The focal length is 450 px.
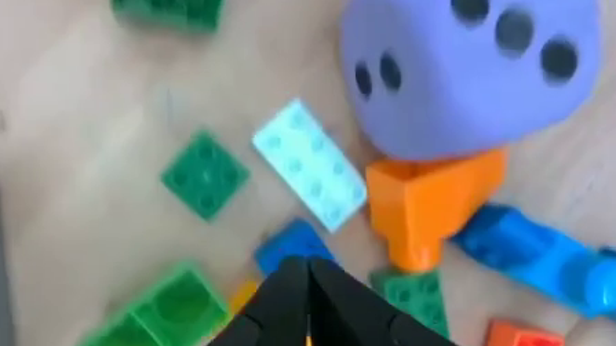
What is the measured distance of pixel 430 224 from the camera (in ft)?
0.72

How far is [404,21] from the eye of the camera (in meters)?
0.18

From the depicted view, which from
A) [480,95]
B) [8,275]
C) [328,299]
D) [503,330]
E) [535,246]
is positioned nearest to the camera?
[328,299]

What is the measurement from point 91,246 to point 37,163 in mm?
47

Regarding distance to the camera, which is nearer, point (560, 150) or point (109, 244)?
point (109, 244)

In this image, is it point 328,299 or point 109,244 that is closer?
point 328,299

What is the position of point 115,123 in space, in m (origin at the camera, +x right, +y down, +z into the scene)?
(-0.094, -0.024, 0.209)

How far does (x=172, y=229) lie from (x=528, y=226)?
0.18 m

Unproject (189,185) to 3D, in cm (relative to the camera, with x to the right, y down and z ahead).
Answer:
(-5.7, 0.6, 20.8)

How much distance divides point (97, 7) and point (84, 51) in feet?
0.07

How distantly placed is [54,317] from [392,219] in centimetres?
17.6

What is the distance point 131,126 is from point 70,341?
0.369ft

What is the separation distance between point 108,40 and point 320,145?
0.376 feet

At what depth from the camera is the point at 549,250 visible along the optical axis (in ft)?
0.77

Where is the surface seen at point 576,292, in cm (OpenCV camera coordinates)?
(13.3, 6.0, 23.4)

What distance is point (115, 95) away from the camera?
20.8cm

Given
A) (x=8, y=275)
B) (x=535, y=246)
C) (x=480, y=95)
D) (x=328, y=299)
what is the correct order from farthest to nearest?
(x=535, y=246) → (x=8, y=275) → (x=480, y=95) → (x=328, y=299)

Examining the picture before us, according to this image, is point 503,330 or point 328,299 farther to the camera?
point 503,330

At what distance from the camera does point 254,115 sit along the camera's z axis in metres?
0.23

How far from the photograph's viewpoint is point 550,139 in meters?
0.28

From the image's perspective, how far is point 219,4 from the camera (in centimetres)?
20.0

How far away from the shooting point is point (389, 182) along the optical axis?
22.2 cm

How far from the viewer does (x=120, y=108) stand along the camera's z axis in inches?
8.24
